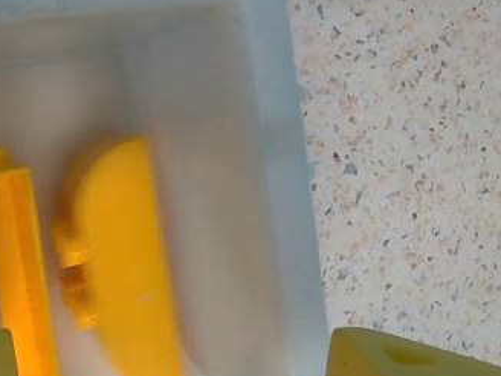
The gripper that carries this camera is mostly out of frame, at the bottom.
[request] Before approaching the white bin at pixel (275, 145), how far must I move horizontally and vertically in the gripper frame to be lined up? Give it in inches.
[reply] 0.7 in to the right, then 1.0 in up
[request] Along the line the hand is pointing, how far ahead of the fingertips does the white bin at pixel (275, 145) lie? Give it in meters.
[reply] 0.025 m
